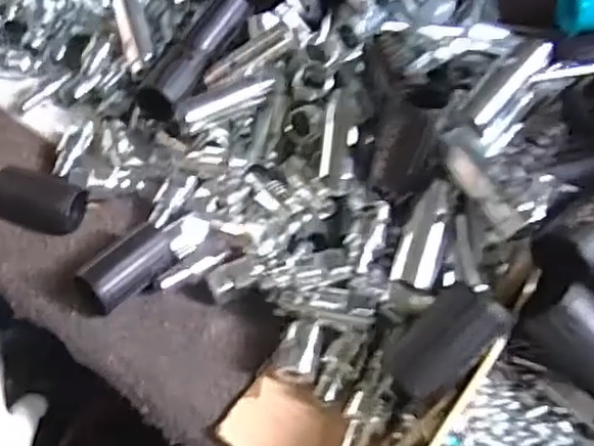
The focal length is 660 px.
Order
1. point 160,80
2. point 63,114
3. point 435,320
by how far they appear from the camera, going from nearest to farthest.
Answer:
point 435,320 < point 160,80 < point 63,114

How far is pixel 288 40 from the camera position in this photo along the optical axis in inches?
19.08

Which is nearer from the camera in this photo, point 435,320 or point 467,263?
point 435,320

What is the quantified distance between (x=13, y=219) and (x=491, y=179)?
0.998ft

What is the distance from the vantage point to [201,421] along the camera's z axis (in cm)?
37.7

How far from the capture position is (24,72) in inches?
20.66

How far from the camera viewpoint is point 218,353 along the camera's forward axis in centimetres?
40.1

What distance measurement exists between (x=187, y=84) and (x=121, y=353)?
197 mm

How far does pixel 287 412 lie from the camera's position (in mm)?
381

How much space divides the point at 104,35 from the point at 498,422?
0.392 metres

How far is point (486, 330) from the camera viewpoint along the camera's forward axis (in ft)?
1.166

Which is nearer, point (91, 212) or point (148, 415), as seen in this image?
point (148, 415)

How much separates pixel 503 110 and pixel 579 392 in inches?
6.61

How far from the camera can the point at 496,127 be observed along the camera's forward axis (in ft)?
1.437

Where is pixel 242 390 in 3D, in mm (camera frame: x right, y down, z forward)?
(-34, 97, 391)

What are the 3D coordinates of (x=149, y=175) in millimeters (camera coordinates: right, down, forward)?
(-107, -34, 463)

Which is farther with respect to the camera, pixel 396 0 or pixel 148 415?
pixel 396 0

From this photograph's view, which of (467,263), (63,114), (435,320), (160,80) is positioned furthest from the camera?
(63,114)

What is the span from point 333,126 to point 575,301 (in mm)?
170

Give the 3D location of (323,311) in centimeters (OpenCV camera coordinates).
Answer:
(1.1, 4.9, 38.4)

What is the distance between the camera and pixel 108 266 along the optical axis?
39.9cm

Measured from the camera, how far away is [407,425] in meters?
0.373

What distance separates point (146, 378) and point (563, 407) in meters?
0.215
